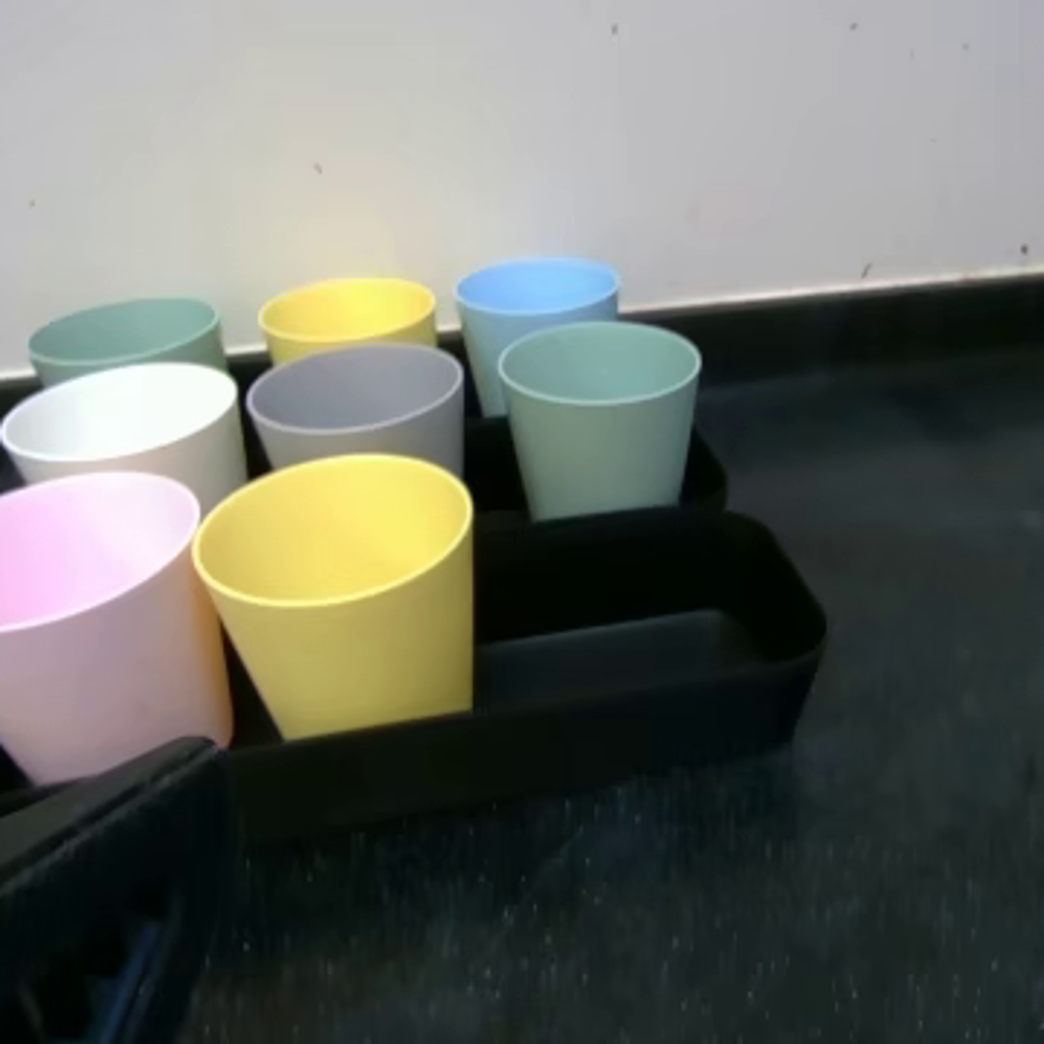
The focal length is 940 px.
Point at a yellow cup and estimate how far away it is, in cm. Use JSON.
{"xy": [334, 549], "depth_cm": 28.6}
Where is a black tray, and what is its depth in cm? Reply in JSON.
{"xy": [648, 619], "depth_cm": 34.9}
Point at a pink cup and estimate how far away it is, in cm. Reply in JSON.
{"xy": [68, 700], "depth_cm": 23.4}
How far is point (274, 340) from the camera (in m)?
0.38
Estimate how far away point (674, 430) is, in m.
0.34
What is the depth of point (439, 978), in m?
0.23
